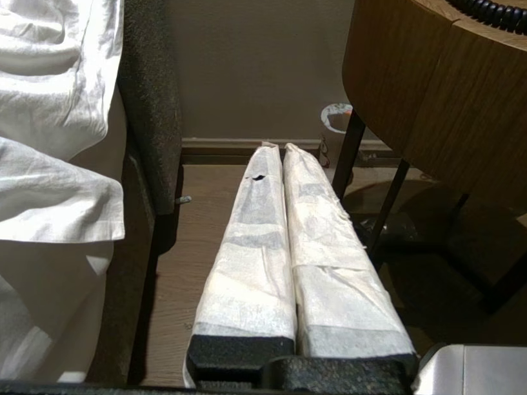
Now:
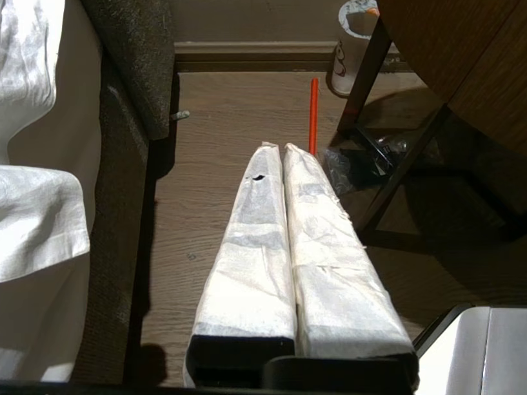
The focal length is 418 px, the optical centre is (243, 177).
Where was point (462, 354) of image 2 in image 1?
[441, 381]
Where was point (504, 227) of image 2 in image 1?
[483, 300]
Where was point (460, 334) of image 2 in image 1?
[439, 367]
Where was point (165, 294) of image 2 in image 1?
[161, 362]
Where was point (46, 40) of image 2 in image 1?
[103, 95]
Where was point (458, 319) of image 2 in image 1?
[437, 355]
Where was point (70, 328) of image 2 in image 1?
[86, 341]
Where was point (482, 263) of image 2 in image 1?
[467, 335]
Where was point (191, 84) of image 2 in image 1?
[193, 174]
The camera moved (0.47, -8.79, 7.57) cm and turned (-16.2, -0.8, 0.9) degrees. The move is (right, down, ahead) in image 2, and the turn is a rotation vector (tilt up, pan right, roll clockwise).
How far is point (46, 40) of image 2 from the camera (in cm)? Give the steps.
In image 1: (103, 95)
Lens distortion: small
With the camera's turn undone = (103, 95) rotated by (16.2, 0.8, -0.9) degrees = (93, -35)
Disparity in y = -35 - 40 = -75 px
Pixels from centre = -35 - 177 = -212 px
Depth = (focal length · move down - pixels from centre · move ahead) / disparity = (418 · (-8.79) - (-212) · 7.57) / (-75) = (-3674.22 - (-1604.84)) / (-75) = -2069.38 / (-75) = 27.6 cm
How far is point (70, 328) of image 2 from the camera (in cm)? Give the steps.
In image 1: (86, 341)
Lens distortion: small
With the camera's turn undone = (86, 341) rotated by (16.2, 0.8, -0.9) degrees = (104, 217)
Disparity in y = 217 - 328 = -111 px
Pixels from centre = 217 - 177 = 40 px
Depth = (focal length · move down - pixels from centre · move ahead) / disparity = (418 · (-8.79) - 40 · 7.57) / (-111) = (-3674.22 - 302.8) / (-111) = -3977.02 / (-111) = 35.8 cm
